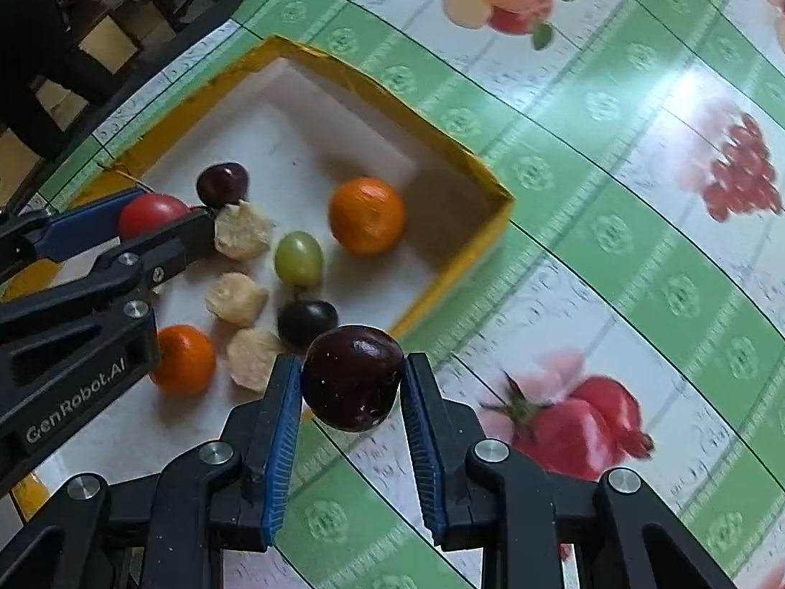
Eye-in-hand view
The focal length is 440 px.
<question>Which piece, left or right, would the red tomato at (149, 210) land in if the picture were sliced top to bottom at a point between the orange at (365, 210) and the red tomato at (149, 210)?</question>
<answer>Left.</answer>
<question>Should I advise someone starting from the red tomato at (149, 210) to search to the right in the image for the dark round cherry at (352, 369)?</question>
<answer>Yes.</answer>
